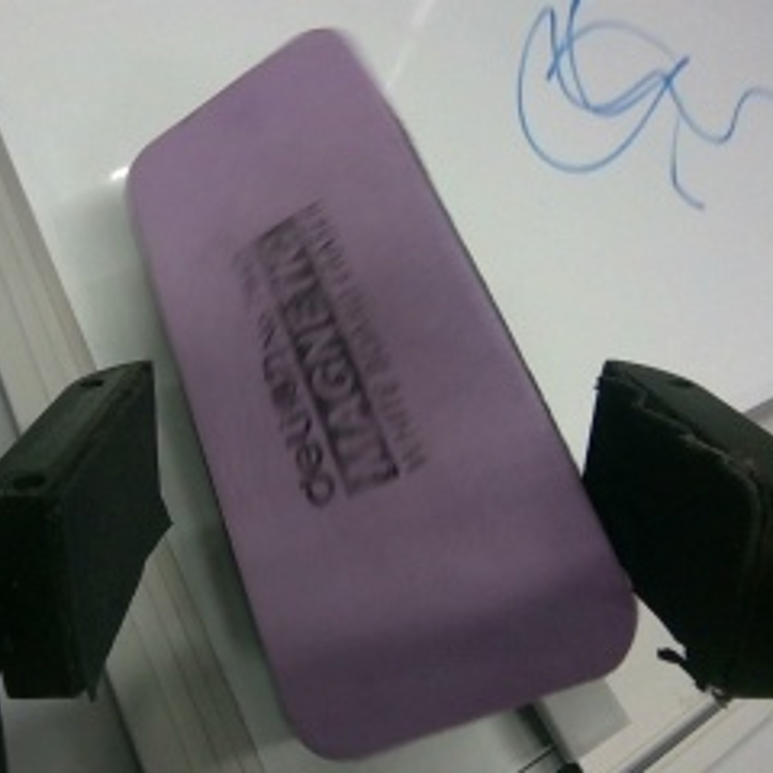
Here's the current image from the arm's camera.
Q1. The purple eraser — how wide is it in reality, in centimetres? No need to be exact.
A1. 5 centimeters

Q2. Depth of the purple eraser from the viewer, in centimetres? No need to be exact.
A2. 10 centimeters

